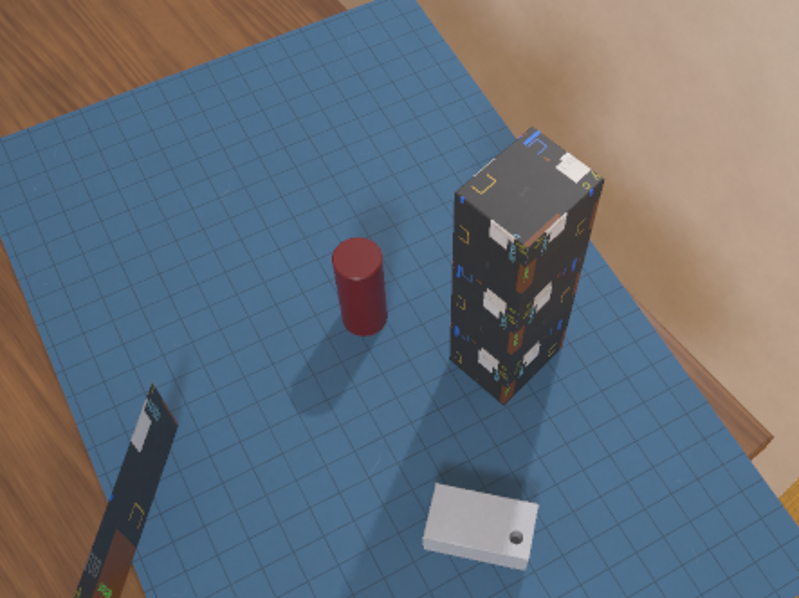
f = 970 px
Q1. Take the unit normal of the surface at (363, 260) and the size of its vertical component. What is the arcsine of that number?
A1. approximately 90 degrees

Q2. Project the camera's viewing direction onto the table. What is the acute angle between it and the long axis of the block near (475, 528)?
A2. approximately 73 degrees

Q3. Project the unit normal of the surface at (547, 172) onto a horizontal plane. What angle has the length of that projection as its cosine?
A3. approximately 90 degrees

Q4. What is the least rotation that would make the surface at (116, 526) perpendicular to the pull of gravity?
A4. approximately 90 degrees

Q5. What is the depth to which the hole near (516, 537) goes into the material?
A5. approximately 0.5 inches

